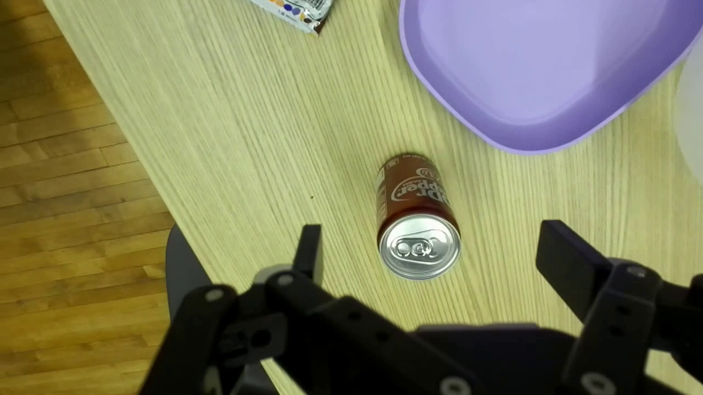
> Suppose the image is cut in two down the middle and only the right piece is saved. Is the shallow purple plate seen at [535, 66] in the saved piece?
yes
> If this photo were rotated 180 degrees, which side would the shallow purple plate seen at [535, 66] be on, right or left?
left
